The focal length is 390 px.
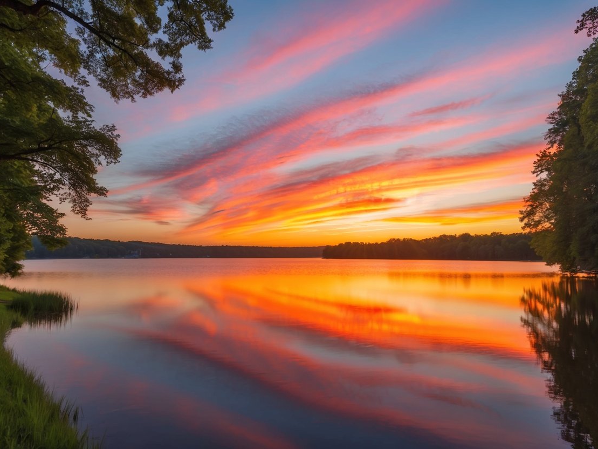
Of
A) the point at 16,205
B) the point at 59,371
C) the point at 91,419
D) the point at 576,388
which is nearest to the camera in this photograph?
the point at 91,419

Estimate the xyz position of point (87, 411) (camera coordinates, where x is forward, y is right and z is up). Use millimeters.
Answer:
(10210, -5563, -4906)

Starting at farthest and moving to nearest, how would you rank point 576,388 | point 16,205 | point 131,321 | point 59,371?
point 131,321 → point 16,205 → point 59,371 → point 576,388

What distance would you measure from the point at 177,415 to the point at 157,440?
1438 millimetres

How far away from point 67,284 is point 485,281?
60.9 meters

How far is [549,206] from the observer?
48.5m

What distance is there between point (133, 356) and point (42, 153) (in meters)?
8.74

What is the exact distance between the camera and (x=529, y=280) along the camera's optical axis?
184 ft

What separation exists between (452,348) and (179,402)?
12.1 meters

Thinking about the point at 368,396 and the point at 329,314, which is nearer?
the point at 368,396

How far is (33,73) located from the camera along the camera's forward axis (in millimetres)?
13420

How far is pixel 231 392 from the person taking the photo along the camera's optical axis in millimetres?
11970

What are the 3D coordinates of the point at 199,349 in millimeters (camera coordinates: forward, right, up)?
(17705, -4514, -5705)

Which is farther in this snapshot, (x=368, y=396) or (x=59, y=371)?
(x=59, y=371)

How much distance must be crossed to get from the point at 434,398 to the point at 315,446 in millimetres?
4526

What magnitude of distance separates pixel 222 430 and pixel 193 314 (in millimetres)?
20266

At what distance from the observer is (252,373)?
45.8 ft

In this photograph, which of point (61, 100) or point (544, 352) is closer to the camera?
point (61, 100)

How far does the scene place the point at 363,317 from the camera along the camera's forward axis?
26730 mm

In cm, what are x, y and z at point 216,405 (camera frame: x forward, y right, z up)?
(1086, -230, -505)

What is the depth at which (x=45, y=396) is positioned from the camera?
9864mm

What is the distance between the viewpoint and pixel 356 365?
14.8m

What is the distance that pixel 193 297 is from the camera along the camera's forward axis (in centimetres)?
4072
